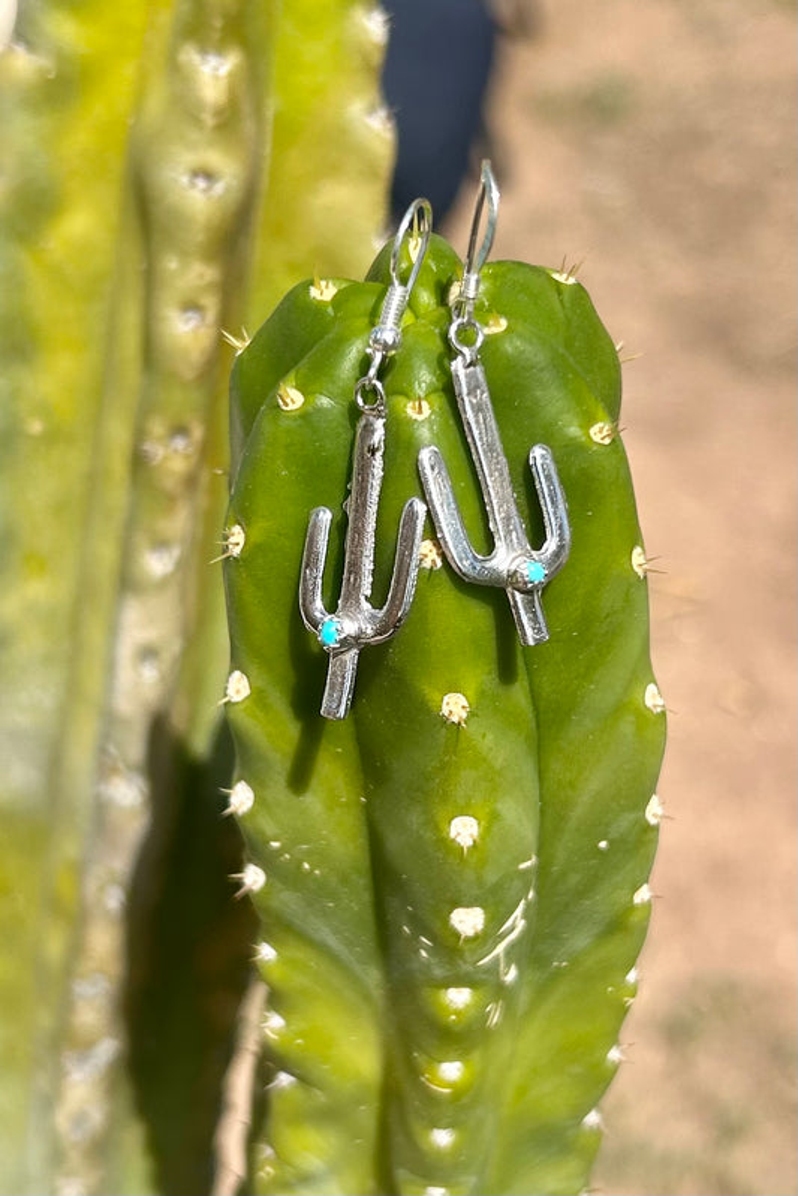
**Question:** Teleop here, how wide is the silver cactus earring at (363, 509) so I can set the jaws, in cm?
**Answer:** Approximately 1.0 centimetres.

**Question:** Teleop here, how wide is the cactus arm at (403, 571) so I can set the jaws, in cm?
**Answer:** Approximately 0.2 centimetres.

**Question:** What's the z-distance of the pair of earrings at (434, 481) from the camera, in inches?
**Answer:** The pair of earrings at (434, 481) sits about 7.8 inches away.

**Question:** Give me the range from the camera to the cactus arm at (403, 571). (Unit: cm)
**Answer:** Its depth is about 19.7 centimetres.

